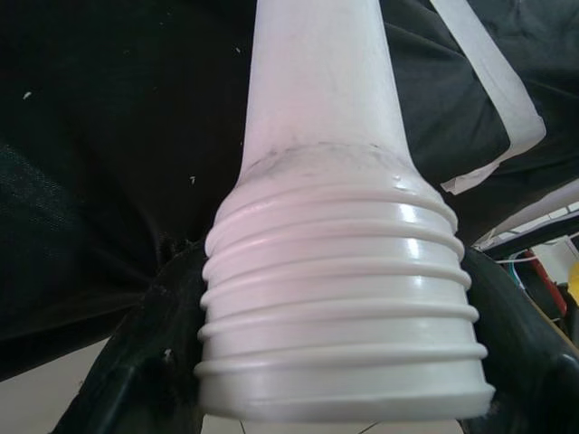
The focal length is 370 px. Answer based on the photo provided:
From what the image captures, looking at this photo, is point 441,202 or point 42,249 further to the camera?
point 42,249

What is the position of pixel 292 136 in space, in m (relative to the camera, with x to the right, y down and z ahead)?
(0.001, -0.015, 0.073)

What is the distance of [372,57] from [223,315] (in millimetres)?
66

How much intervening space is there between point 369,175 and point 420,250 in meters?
0.015

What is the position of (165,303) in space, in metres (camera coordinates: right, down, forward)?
(-0.023, 0.017, 0.067)

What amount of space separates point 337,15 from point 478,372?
3.25 inches

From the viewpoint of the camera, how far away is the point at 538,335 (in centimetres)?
6.1

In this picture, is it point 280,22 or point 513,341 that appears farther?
point 280,22

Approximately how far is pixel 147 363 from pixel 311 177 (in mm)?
40

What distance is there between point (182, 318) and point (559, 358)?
0.062m

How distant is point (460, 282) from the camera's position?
0.066 m

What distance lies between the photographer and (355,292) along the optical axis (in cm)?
5.6

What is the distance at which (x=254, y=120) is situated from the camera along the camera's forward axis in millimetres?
83

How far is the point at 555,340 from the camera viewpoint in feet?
0.197

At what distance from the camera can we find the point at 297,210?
6.0 centimetres

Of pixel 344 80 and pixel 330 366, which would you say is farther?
pixel 344 80

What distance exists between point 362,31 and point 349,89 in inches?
0.86

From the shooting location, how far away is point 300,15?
0.090 meters

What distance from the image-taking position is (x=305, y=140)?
0.071 m

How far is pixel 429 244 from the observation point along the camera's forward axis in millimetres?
64

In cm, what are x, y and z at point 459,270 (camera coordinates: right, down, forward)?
(3.0, 1.0, 6.5)
